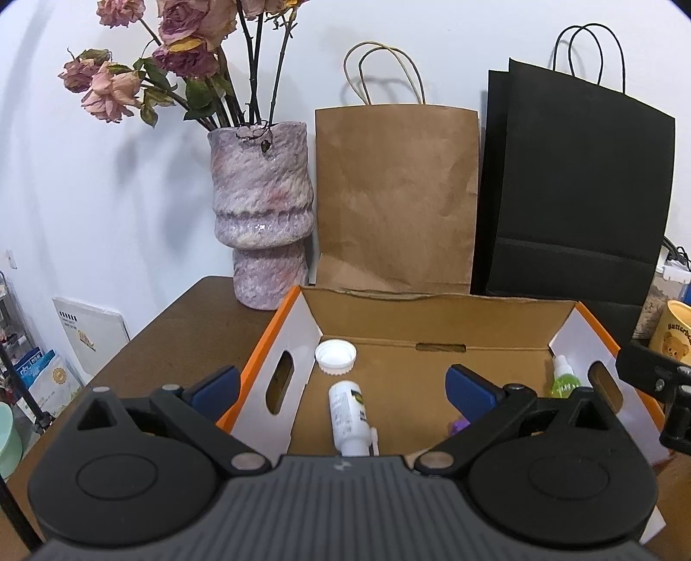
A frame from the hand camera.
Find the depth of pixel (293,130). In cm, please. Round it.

34

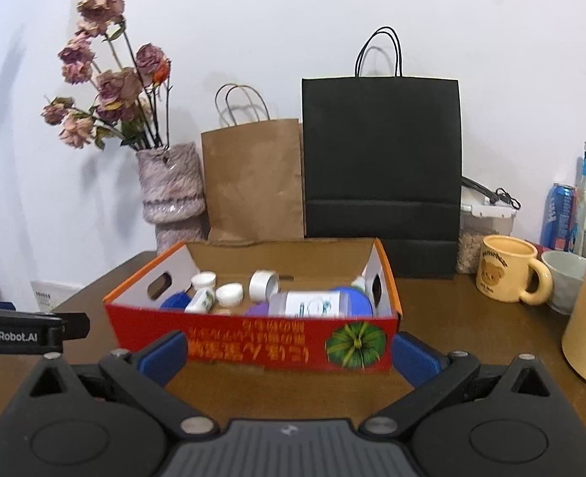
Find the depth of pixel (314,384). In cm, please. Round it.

29

